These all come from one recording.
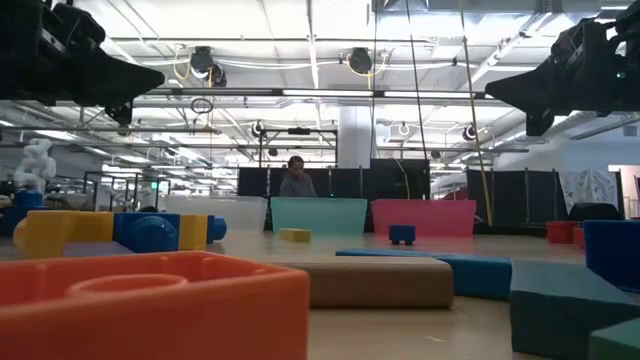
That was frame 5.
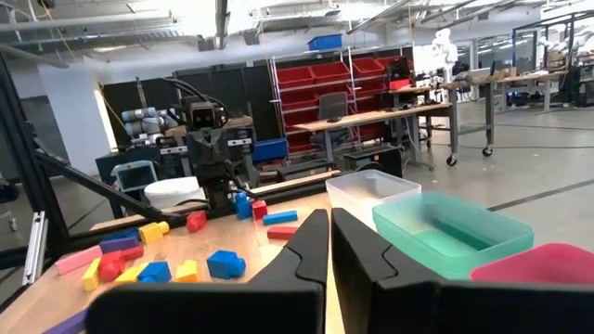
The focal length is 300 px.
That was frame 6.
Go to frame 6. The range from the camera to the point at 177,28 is 4.32 m.
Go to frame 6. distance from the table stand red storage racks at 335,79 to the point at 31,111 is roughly 4.35 m
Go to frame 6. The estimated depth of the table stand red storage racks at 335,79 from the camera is 4.51 m.
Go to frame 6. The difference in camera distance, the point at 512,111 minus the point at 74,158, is 0.82 m.
